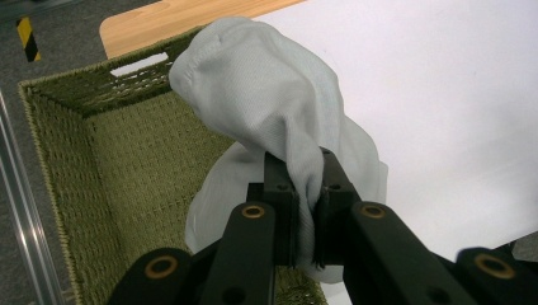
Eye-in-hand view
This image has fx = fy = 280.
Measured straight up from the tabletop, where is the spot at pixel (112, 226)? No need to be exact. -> Around 2 cm.
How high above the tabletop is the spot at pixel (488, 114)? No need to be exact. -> Around 0 cm.
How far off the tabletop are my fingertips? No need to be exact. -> Around 33 cm.
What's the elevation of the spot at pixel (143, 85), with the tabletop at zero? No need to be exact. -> Around 4 cm.
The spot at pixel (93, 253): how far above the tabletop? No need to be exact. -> Around 8 cm.
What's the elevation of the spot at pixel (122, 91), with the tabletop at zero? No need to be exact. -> Around 4 cm.
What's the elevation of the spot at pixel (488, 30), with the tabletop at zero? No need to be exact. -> Around 0 cm.
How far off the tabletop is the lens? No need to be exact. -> Around 44 cm.
